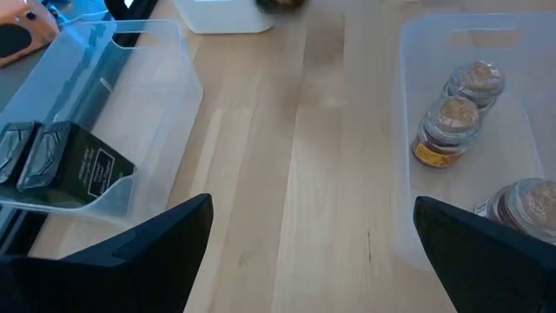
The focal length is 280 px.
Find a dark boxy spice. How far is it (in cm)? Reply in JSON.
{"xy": [74, 168], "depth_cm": 21.4}
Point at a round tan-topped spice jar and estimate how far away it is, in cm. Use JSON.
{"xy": [450, 123], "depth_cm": 20.1}
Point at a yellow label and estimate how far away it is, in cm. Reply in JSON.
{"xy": [431, 157], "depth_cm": 23.2}
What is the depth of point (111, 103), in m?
0.340
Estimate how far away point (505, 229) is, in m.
0.075
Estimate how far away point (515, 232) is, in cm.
7.3
